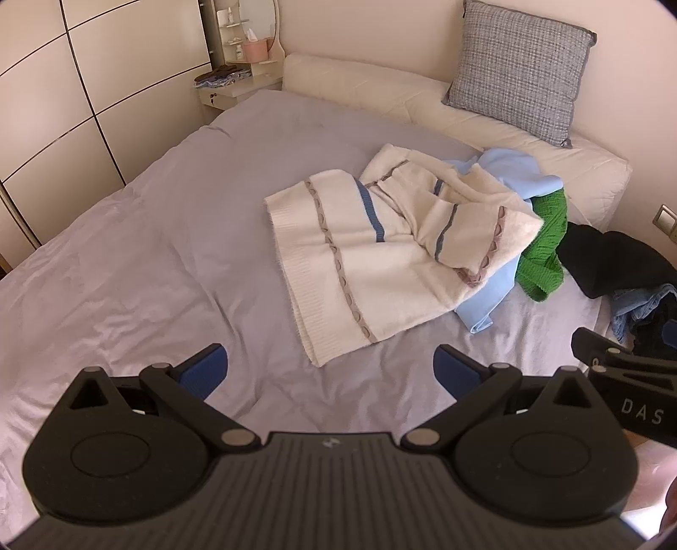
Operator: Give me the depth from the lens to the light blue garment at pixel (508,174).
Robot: 58.6 centimetres
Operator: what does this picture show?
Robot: a black two-fingered gripper over a bed in a bedroom, with a few clothes lying on the sheet.
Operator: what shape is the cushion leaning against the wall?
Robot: roughly square
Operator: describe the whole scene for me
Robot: a bed with a greyish-lavender sheet has a cream knit sweater spread on it, with light blue and green clothes partly underneath and some dark clothes off to the right. a grey checked cushion leans against the wall on a padded cream headboard, and there's a pale paneled wardrobe and a small vanity with a mirror in the back. a black gripper with two blue-tipped fingers reaches in from the bottom.
